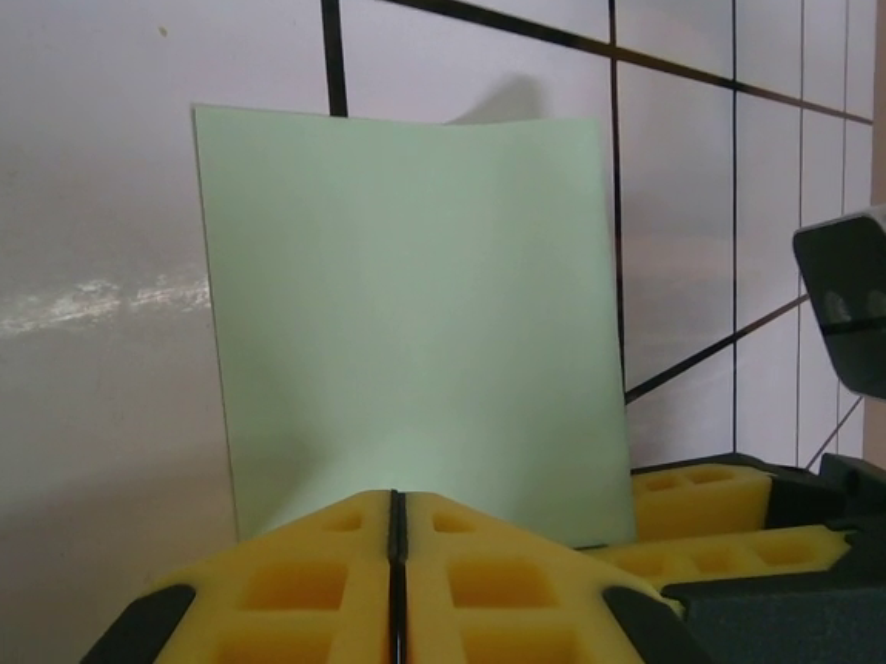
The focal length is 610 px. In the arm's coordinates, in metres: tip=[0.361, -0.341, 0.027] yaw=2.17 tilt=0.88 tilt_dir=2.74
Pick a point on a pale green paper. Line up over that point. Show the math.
Pale green paper: pixel (415, 293)
Going straight down, the gripper lands at: (328, 492)
Error right in the picture ≈ 0.020 m
Error up in the picture ≈ 0.035 m
Picture right, in the arm's axes = (cos(yaw), sin(yaw)) = (cos(2.17), sin(2.17)) = (-0.564, 0.826)
Picture up, in the arm's axes = (-sin(yaw), cos(yaw)) = (-0.826, -0.564)
Move = error right · picture right + error up · picture up = 0.020 · (-0.564, 0.826) + 0.035 · (-0.826, -0.564) = (-0.040, -0.003) m
Goal = tip + move = (0.361, -0.341) + (-0.040, -0.003) = (0.321, -0.344) m
Distance to move = √((-0.040)² + (-0.003)²) = 0.040 m
Lined up before moving (within 0.02 m)? 0.040 ≥ 0.02, so no
